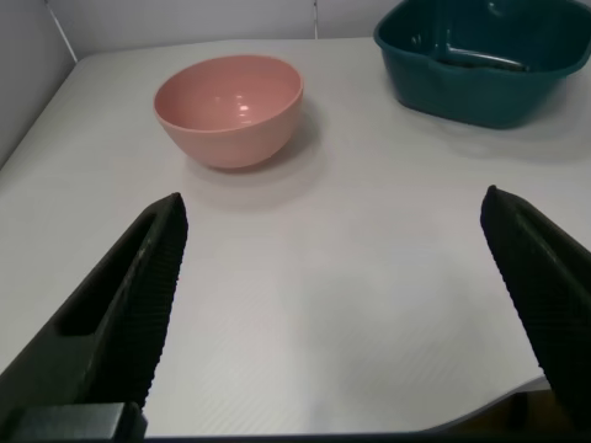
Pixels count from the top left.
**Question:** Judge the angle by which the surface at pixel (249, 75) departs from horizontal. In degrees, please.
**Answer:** 71 degrees

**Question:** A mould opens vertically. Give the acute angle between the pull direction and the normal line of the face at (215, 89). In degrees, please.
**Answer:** 64 degrees

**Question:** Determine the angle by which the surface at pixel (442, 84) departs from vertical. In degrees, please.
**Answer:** 20 degrees

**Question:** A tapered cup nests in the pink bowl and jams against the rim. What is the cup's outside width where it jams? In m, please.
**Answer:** 0.148 m

